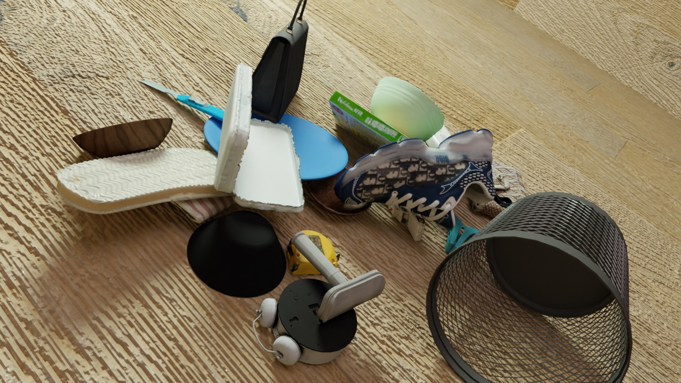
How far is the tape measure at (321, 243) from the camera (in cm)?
63.8
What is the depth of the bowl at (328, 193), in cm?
75.0
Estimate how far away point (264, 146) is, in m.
0.585
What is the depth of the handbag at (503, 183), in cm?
95.5
